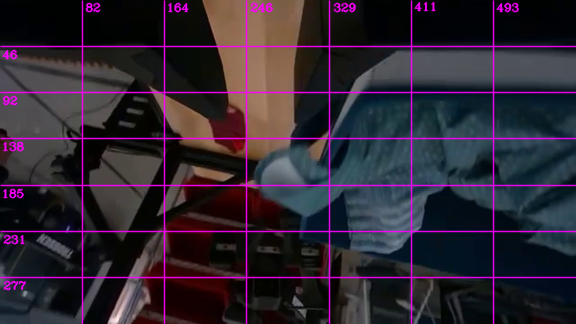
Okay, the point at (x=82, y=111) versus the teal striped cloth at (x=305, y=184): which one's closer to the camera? teal striped cloth at (x=305, y=184)
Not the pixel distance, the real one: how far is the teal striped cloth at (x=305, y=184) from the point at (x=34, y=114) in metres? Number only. 3.27
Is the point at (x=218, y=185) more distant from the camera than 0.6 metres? Yes.
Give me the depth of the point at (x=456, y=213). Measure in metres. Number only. 0.37
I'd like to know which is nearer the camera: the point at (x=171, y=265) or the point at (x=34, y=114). point at (x=171, y=265)
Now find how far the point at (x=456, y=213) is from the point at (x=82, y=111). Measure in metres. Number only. 2.74
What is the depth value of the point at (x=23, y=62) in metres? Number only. 1.93
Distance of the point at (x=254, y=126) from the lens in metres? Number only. 0.62
